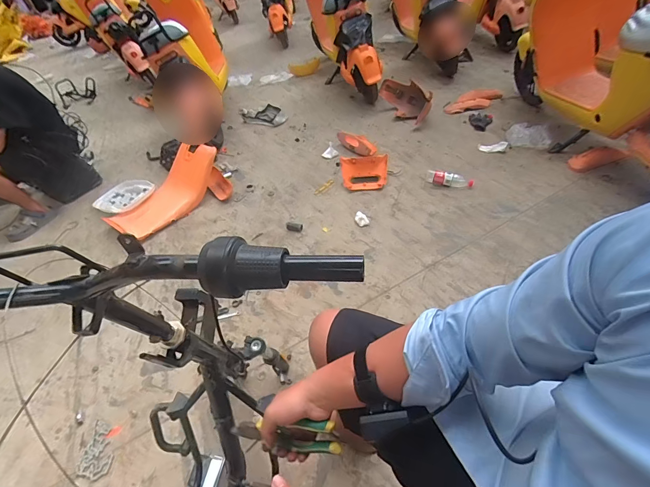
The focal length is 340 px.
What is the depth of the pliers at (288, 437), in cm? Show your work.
Edges: (232, 431), (331, 433)
True size across the view ≈ 15.8 cm
Size in pixels = √((331 − 232)² + (433 − 431)²) = 99 px
Depth = focal length × true size / size in pixels = 340 × 15.8 / 99 = 54.3 cm
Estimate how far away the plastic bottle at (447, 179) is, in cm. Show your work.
Edges: (427, 176), (473, 184)
True size across the view ≈ 23.2 cm
Size in pixels = √((473 − 427)² + (184 − 176)²) = 47 px
Depth = focal length × true size / size in pixels = 340 × 23.2 / 47 = 167.8 cm
